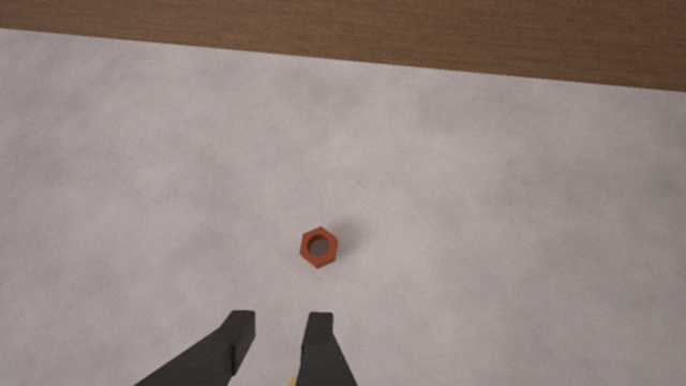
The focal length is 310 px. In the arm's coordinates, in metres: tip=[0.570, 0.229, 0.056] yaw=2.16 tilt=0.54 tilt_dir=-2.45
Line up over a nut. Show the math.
Nut: pixel (314, 237)
Spot straight below the gripper: (319, 331)
Offset right in the image ≈ -0.005 m
Offset up in the image ≈ 0.065 m
Image right, in the arm's axes = (cos(yaw), sin(yaw)) = (cos(2.16), sin(2.16)) = (-0.556, 0.831)
Image up, in the arm's axes = (-sin(yaw), cos(yaw)) = (-0.831, -0.556)
Move = offset right * image right + offset up * image up = -0.005 * (-0.556, 0.831) + 0.065 * (-0.831, -0.556) = (-0.051, -0.040) m
Goal = tip + move = (0.570, 0.229) + (-0.051, -0.040) = (0.519, 0.189) m
Length of the move = sqrt((-0.051)^2 + (-0.040)^2) = 0.065 m
Lined up before the move (within 0.02 m)? 0.065 >= 0.02, so no
